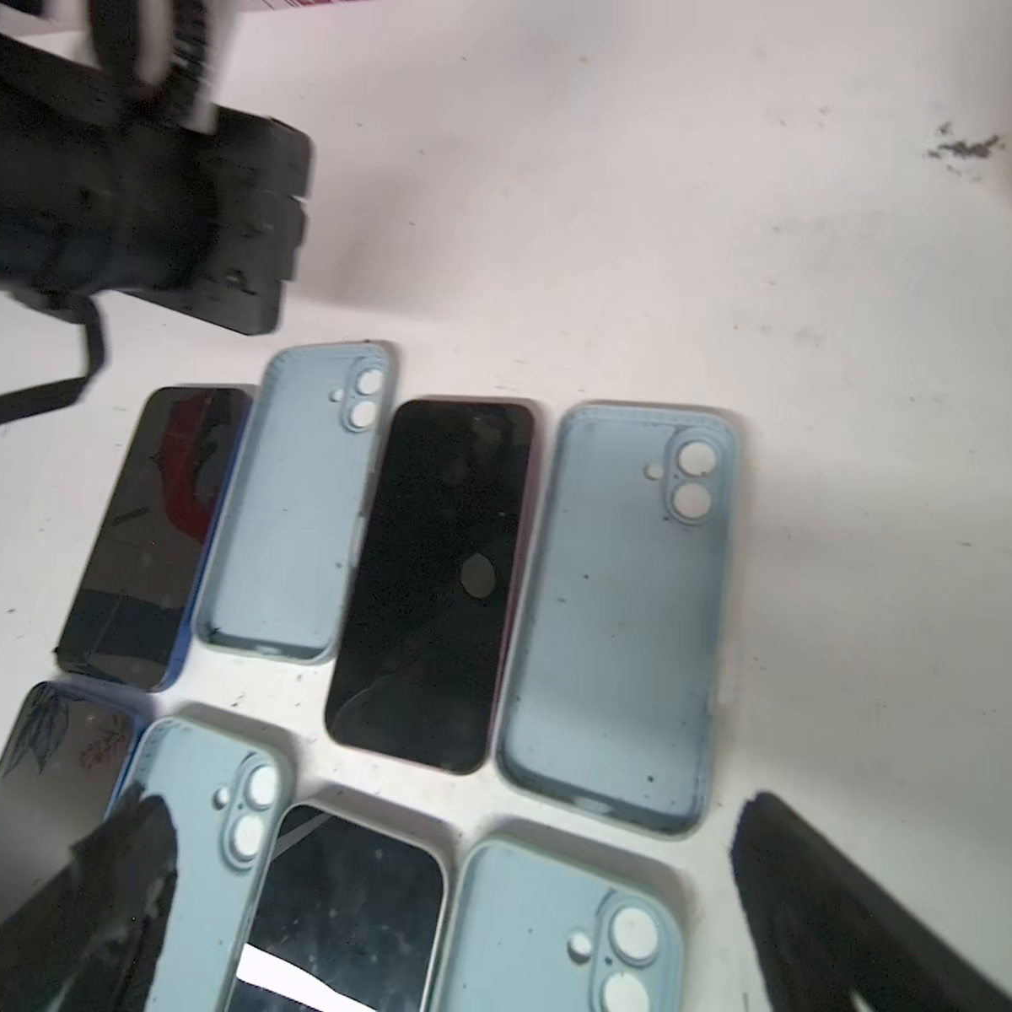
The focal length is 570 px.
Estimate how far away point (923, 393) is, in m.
0.225
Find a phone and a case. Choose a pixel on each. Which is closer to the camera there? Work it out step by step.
Phone: pixel (426, 620), depth ≈ 24.0 cm
Case: pixel (291, 524), depth ≈ 27.8 cm
Comparison: 24.0 < 27.8
Closer: phone
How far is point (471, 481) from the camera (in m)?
0.256
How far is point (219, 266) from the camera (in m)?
0.202
